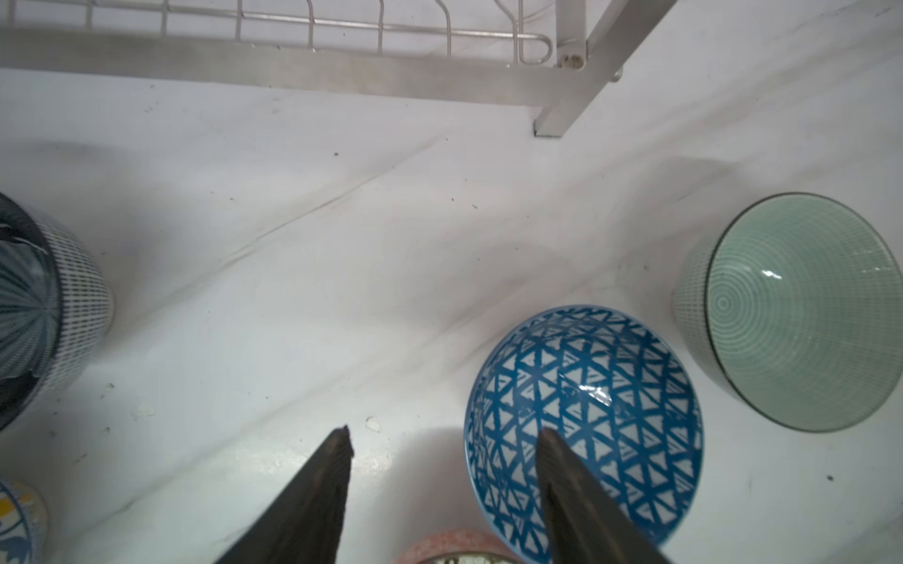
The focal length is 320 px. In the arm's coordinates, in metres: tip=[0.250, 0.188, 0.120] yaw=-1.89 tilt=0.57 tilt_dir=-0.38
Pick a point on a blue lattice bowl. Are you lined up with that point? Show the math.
Blue lattice bowl: at (581, 372)
Where the gripper would land: (429, 369)
Gap right in the image ~ 0.096 m
Gap up in the image ~ -0.002 m
Image right, in the arm's axes = (cos(yaw), sin(yaw)) = (cos(-1.89), sin(-1.89)) = (-0.314, -0.949)
Image up, in the arm's axes = (-sin(yaw), cos(yaw)) = (0.949, -0.314)
Move = gap right * image right + gap up * image up = 0.096 * (-0.314, -0.949) + (-0.002) * (0.949, -0.314) = (-0.032, -0.090) m
Goal = tip + move = (0.250, 0.188) + (-0.032, -0.090) = (0.218, 0.098) m
Length of the move = sqrt((-0.032)**2 + (-0.090)**2) = 0.096 m
Lined up (within 0.02 m)? 0.096 >= 0.02, so no
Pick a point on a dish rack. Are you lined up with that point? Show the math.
Dish rack: at (114, 38)
Where the gripper would land: (429, 369)
Gap right in the image ~ -0.143 m
Gap up in the image ~ 0.152 m
Image right, in the arm's axes = (cos(yaw), sin(yaw)) = (cos(-1.89), sin(-1.89)) = (-0.314, -0.949)
Image up, in the arm's axes = (-sin(yaw), cos(yaw)) = (0.949, -0.314)
Move = gap right * image right + gap up * image up = -0.143 * (-0.314, -0.949) + 0.152 * (0.949, -0.314) = (0.189, 0.088) m
Goal = tip + move = (0.250, 0.188) + (0.189, 0.088) = (0.439, 0.276) m
Length of the move = sqrt(0.189**2 + 0.088**2) = 0.208 m
Lined up (within 0.02 m)? 0.208 >= 0.02, so no
